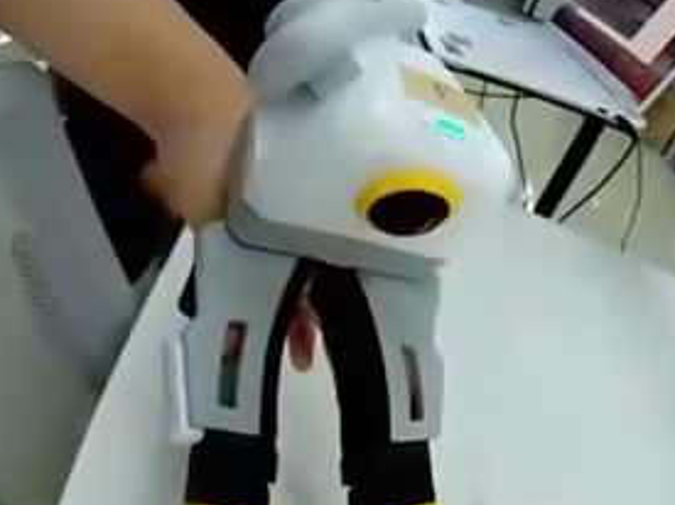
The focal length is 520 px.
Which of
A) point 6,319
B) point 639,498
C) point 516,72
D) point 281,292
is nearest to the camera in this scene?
point 281,292

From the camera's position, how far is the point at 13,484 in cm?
20.8

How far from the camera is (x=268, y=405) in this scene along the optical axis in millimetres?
150

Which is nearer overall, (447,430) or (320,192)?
(320,192)

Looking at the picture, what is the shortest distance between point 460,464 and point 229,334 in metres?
0.202

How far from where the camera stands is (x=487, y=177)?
13.5cm

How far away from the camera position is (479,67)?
498 millimetres

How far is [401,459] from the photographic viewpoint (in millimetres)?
161

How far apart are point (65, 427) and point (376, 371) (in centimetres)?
19.3

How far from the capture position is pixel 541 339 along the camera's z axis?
0.405m

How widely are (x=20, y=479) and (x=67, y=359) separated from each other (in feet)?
0.241

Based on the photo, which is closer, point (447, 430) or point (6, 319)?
point (6, 319)

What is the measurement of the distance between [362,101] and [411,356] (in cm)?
9.0

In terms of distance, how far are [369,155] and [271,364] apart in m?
0.070

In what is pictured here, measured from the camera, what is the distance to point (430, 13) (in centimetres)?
62.8

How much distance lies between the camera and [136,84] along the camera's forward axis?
19.5 centimetres

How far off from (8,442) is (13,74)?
0.184m

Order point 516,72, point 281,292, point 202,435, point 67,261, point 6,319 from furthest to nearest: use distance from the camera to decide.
1. point 516,72
2. point 67,261
3. point 6,319
4. point 281,292
5. point 202,435

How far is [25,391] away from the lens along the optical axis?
22.8 centimetres

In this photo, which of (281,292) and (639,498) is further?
(639,498)

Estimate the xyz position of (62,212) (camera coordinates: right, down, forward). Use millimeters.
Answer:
(-148, -29, 257)

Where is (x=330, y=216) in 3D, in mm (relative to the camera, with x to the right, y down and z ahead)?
(-2, -10, 146)

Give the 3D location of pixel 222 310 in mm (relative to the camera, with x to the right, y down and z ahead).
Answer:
(-34, 17, 152)
